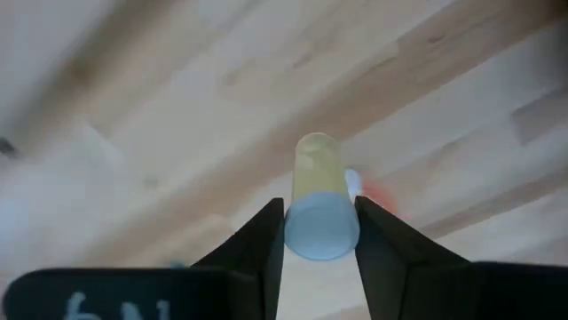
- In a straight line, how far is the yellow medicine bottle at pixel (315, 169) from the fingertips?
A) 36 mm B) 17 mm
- B
